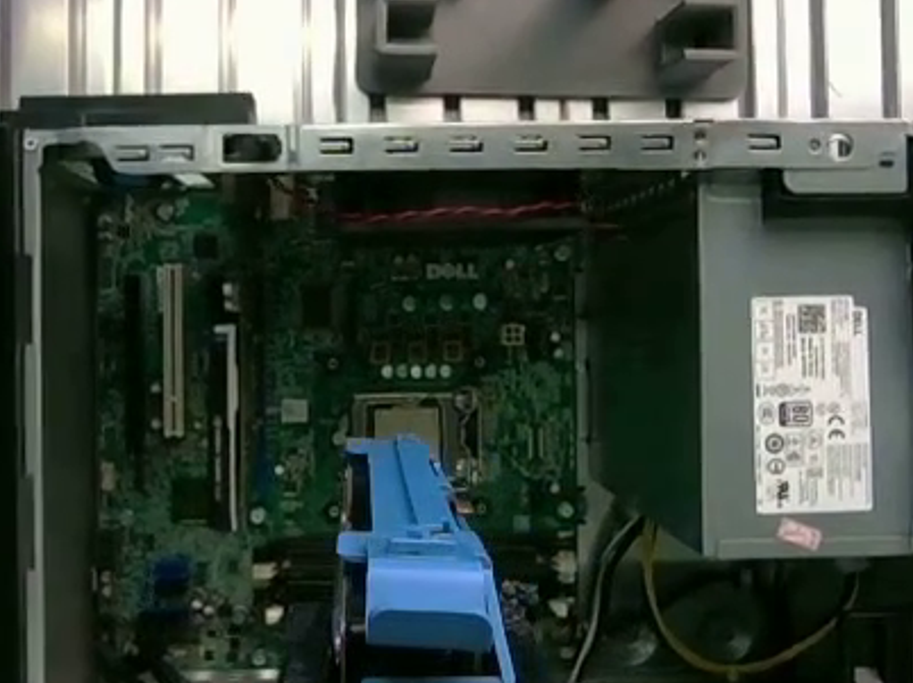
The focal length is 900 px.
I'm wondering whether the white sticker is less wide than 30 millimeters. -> no
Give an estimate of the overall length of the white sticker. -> 77 millimeters
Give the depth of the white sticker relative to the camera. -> 320 millimeters
